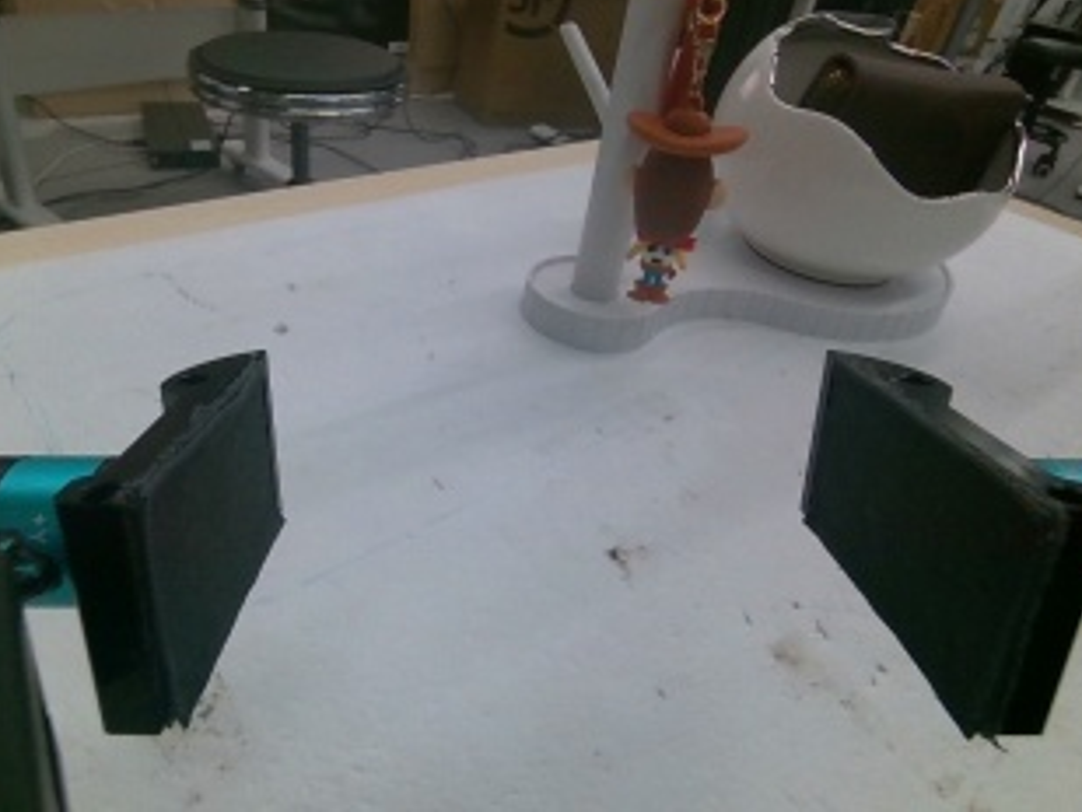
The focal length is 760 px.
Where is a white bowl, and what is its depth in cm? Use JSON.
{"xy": [824, 211], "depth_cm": 32.7}
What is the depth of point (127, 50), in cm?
162.1
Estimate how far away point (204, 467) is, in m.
0.079
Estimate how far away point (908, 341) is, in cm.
35.3
